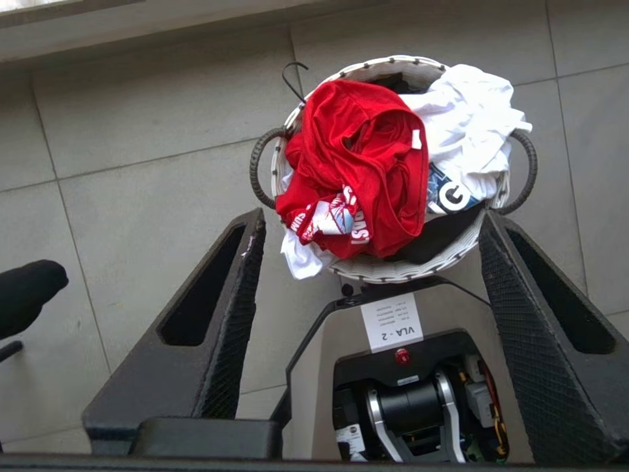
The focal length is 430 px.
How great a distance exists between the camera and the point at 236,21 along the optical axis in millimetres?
999

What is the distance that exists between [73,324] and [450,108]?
3.433 feet

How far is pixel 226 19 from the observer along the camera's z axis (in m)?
0.979

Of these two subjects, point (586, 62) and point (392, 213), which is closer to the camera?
point (392, 213)

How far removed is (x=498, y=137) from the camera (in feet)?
2.112

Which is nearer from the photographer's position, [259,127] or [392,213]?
[392,213]

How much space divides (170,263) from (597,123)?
3.690 ft

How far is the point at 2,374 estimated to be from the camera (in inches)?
44.92

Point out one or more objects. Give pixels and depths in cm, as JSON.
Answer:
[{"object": "garment", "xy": [362, 170], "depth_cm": 61.6}, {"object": "white shirt", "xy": [473, 118], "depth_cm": 65.7}, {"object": "laundry basket", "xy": [375, 268], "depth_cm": 72.2}]

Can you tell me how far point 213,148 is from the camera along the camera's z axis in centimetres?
106.1

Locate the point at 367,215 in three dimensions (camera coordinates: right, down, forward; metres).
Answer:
(0.075, -0.029, 0.604)

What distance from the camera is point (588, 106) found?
1019 millimetres

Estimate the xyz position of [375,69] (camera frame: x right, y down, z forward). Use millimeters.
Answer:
(97, -268, 688)

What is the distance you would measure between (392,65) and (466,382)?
61.5cm

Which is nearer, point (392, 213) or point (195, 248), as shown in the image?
point (392, 213)

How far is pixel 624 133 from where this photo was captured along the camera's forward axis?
1.022 meters

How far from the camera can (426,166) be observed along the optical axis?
2.111 ft

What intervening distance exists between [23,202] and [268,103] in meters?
0.657
